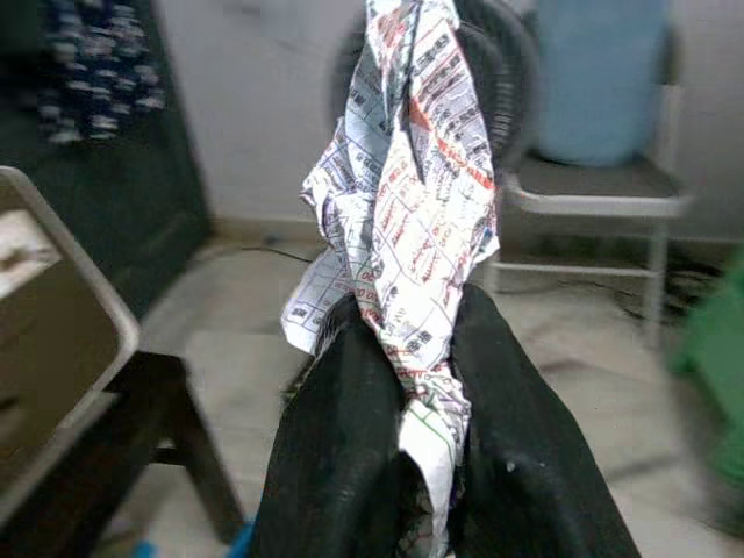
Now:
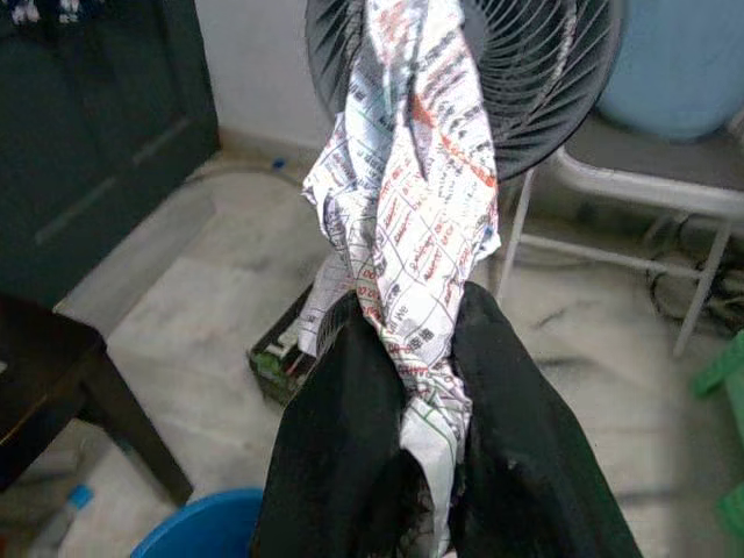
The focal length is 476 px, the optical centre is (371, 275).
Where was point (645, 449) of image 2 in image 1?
[642, 428]
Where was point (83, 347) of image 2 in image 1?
[169, 377]
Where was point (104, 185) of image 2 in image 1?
[122, 274]
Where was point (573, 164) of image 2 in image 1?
[528, 195]
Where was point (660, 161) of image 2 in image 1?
[596, 184]
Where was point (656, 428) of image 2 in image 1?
[647, 409]
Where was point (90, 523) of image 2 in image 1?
out of view
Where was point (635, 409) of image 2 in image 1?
[625, 396]
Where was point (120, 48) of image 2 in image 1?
[131, 156]
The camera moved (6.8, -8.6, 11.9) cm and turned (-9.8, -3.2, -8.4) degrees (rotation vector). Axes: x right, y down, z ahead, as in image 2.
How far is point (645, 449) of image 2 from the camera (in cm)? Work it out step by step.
In image 1: (642, 428)
Lens distortion: small
Corrected for the turn = (642, 428) rotated by (9.8, 3.2, 8.4) degrees = (645, 384)
Parallax in y = 384 - 449 = -65 px
Pixels from centre = 384 - 275 = 109 px
Depth = (focal length · move down - pixels from centre · move ahead) / parallax = (476 · (-8.6) - 109 · 11.9) / (-65) = (-4093.6 - 1297.1) / (-65) = -5390.7 / (-65) = 82.9 cm
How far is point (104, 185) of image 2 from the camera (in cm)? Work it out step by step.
In image 1: (122, 274)
Lens distortion: small
Corrected for the turn = (122, 274) rotated by (9.8, 3.2, 8.4) degrees = (159, 159)
Parallax in x = 159 - 104 = 55 px
Pixels from centre = 159 - 371 = -212 px
Depth = (focal length · move right - pixels from centre · move ahead) / parallax = (476 · 6.8 - (-212) · 11.9) / 55 = (3236.8 - (-2522.8)) / 55 = 5759.6 / 55 = 104.7 cm
